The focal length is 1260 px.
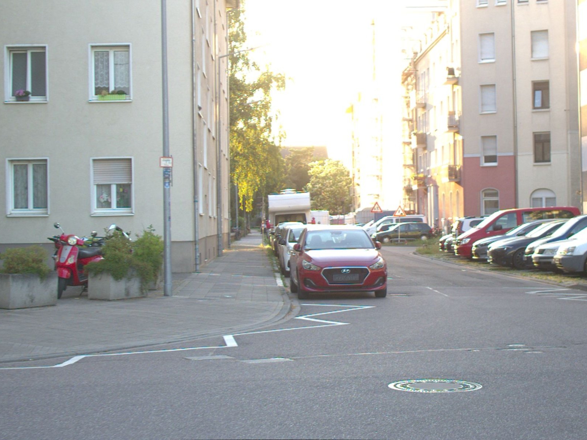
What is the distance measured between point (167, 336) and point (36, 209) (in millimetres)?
16963

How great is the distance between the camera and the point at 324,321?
2107cm

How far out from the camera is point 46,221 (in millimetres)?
34561

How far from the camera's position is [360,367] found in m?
13.5

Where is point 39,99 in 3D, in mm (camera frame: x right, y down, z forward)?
(-6990, -3297, 34494)

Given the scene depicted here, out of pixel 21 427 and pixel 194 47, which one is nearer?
pixel 21 427

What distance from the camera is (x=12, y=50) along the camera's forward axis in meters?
34.3

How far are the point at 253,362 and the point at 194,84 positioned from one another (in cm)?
2042

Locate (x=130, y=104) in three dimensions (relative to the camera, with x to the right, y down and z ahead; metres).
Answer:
(-4.47, -3.16, 34.40)

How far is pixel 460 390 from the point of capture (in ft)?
35.9

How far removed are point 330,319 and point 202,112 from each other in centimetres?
1410

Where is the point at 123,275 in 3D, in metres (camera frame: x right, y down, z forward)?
(-3.07, 1.00, 22.70)

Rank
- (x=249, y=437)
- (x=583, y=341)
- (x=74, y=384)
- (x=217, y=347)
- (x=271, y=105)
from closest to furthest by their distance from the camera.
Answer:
(x=249, y=437)
(x=74, y=384)
(x=583, y=341)
(x=217, y=347)
(x=271, y=105)

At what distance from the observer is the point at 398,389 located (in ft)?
36.0

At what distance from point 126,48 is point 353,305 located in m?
12.7

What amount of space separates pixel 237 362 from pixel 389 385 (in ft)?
13.3

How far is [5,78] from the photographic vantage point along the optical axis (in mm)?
34312

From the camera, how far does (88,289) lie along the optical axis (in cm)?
2342

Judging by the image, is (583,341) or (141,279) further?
(141,279)

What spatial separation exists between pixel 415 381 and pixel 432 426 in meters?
2.41

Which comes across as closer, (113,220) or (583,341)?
(583,341)

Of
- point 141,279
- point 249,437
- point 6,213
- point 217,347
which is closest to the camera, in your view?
point 249,437

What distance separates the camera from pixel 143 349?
56.5 feet
